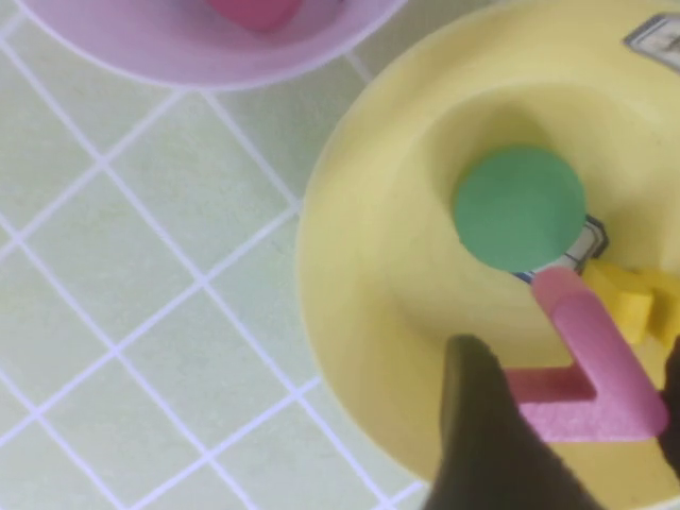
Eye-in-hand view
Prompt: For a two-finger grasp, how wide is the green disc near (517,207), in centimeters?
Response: around 4 centimeters

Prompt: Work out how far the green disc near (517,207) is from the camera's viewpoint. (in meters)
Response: around 0.18 meters

